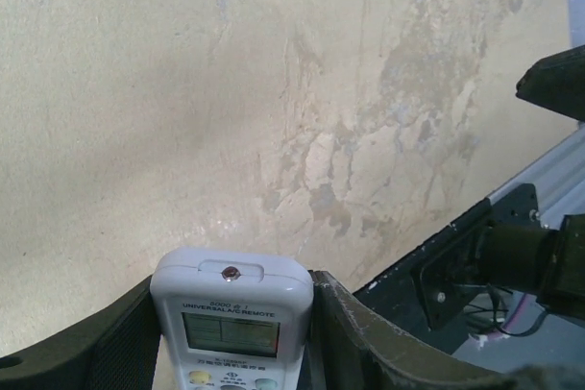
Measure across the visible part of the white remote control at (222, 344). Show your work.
True size: about 4.4 cm
Edges: (166, 339), (303, 352)
Size in the image = sqrt((303 - 166)^2 + (352 - 339)^2) = 138 px
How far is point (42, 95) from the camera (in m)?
0.21
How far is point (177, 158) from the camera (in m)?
0.25
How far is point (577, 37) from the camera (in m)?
0.49
